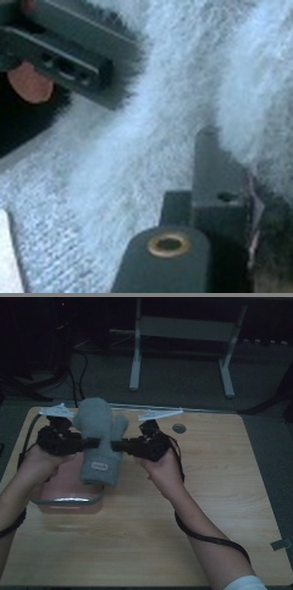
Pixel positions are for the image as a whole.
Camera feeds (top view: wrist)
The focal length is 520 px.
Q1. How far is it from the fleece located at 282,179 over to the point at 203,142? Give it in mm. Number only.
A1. 16

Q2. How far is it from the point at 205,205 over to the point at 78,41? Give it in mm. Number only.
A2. 70

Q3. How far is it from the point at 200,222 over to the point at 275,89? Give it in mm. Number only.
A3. 24

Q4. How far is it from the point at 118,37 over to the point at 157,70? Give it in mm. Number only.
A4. 15

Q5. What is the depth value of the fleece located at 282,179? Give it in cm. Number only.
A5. 8.6

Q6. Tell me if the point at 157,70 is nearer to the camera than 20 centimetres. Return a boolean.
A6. True

